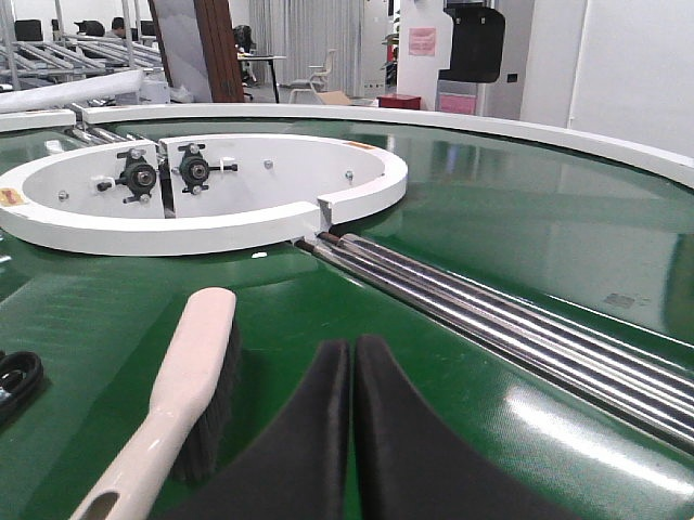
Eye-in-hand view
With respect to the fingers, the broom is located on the left.
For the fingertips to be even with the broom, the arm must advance 15.4 cm.
